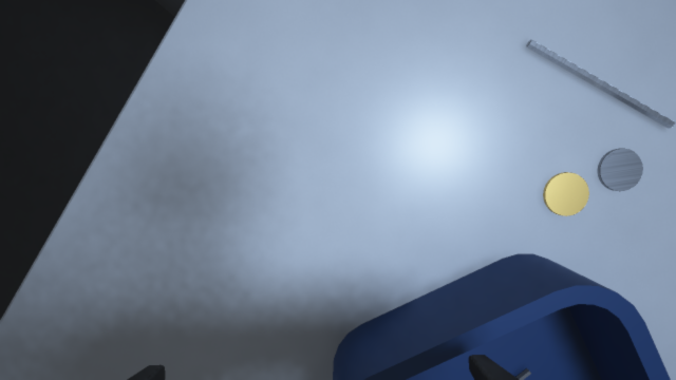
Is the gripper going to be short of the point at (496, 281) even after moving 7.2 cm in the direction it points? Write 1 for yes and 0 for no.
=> 0
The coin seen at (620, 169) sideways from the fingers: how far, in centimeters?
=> 14.4 cm right or so.
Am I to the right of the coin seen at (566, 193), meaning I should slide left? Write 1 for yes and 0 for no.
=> 0
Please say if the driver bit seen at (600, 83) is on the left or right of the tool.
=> Should be right.
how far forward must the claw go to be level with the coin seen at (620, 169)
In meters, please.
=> 0.055 m more.
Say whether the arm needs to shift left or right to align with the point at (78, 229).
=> I'd say left.
